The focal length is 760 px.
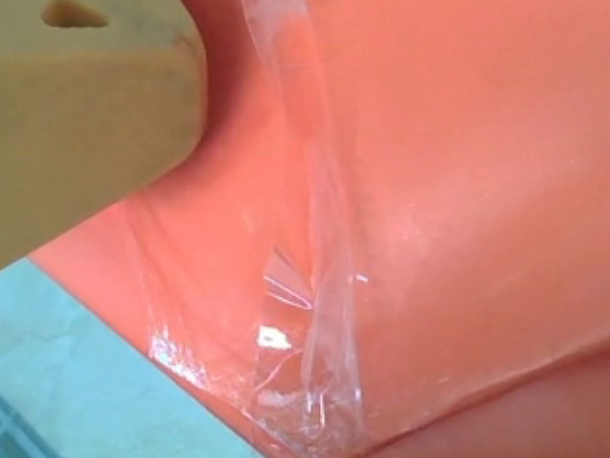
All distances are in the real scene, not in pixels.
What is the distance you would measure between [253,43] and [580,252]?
0.042 metres

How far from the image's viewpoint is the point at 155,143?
0.279 feet

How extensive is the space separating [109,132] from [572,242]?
1.86 inches

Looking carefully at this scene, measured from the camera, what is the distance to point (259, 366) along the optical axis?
3.32 inches

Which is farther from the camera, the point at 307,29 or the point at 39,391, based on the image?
the point at 39,391

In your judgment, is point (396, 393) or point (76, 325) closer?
point (396, 393)

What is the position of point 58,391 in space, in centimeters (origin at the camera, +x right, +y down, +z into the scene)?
(-13.2, 8.7, 39.5)

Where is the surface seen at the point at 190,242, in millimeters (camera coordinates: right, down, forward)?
(-14, 2, 92)

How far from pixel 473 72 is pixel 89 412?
346 millimetres

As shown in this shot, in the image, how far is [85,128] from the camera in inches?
3.08

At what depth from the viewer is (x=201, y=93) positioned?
85mm

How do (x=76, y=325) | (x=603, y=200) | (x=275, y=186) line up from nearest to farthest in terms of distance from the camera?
(x=603, y=200), (x=275, y=186), (x=76, y=325)

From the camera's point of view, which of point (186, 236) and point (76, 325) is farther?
point (76, 325)

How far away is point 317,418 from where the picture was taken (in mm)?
80

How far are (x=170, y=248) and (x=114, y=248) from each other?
0.035 feet

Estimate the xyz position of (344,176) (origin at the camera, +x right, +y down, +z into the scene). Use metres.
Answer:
(0.004, -0.005, 0.077)

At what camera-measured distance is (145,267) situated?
96 millimetres

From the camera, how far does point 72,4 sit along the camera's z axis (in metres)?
0.078

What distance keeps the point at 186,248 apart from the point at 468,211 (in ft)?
0.124

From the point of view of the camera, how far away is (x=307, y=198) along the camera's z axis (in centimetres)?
8.0

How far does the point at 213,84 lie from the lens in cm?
8.8

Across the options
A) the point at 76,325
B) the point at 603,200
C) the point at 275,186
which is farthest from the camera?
the point at 76,325
